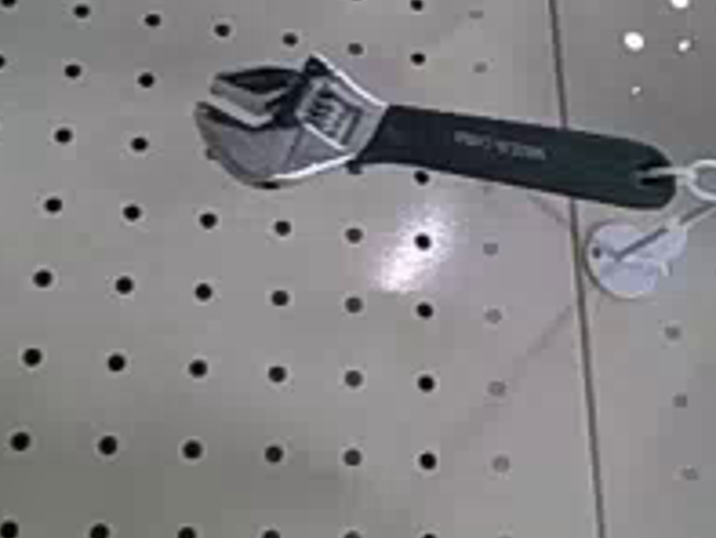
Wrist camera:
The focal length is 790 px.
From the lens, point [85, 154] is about 294 millimeters away.
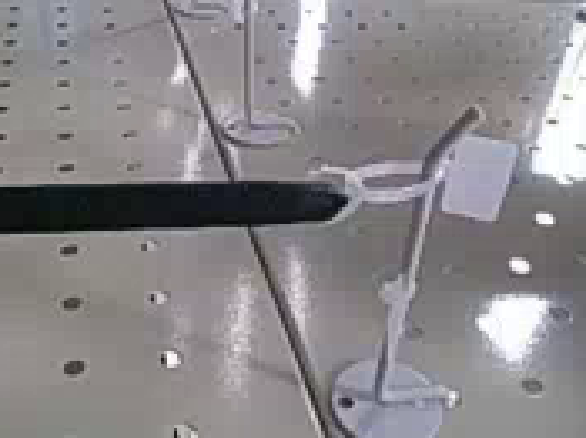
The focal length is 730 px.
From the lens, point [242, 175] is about 317 millimeters away.
